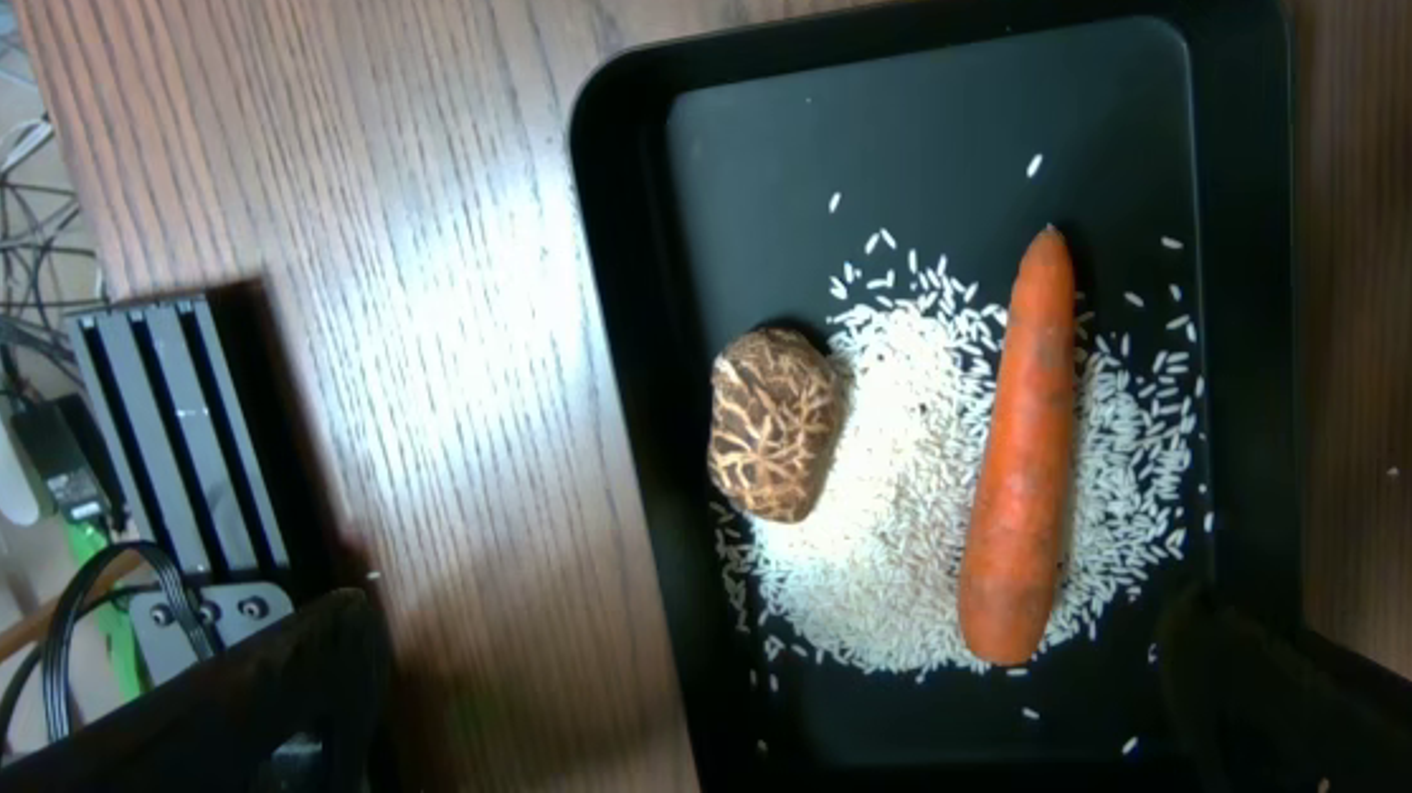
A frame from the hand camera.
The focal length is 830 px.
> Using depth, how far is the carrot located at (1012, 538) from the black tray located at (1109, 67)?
About 142 mm, straight-line.
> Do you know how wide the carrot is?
25 mm, roughly.
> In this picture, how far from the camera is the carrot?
The carrot sits about 249 mm away.
